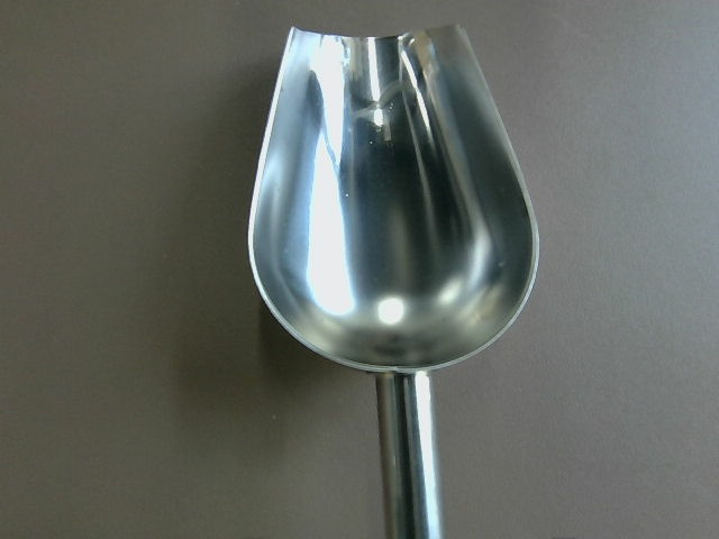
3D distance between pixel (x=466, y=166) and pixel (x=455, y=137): 0.013 m
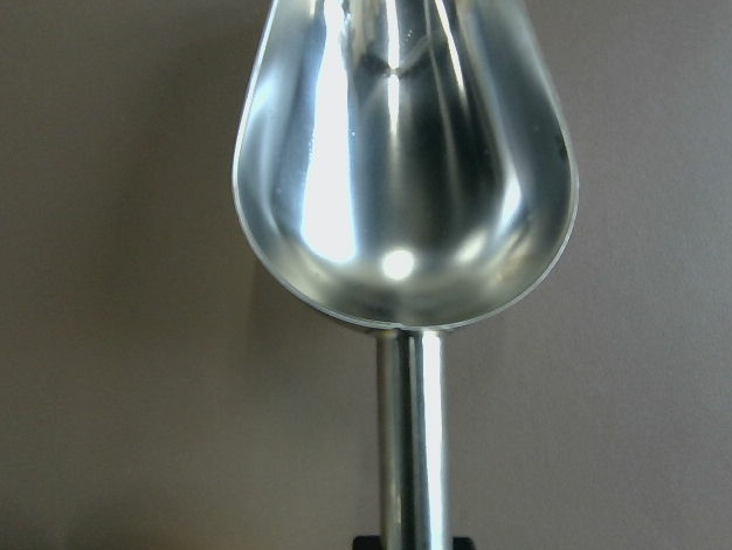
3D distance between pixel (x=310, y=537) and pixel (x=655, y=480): 0.127 m
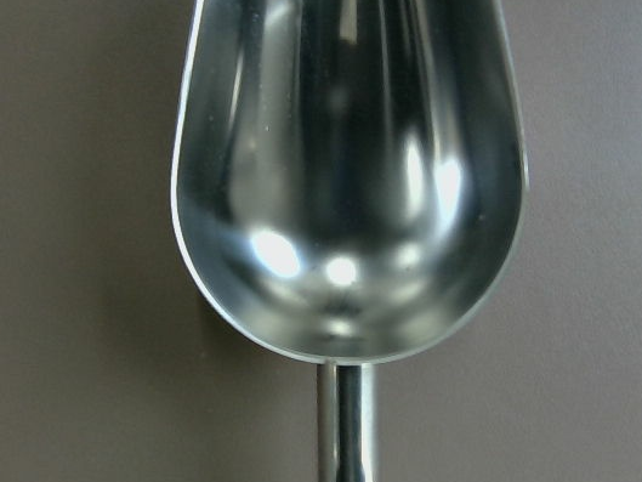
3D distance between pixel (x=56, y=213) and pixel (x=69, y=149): 0.022 m
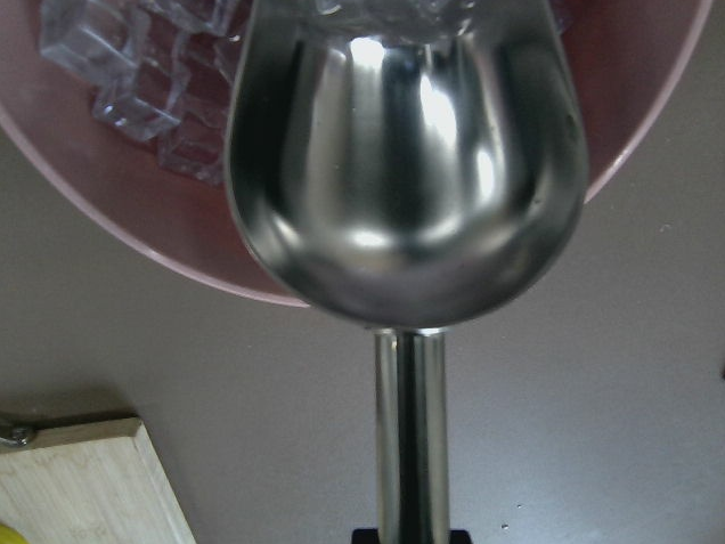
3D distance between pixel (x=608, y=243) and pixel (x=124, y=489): 0.312 m
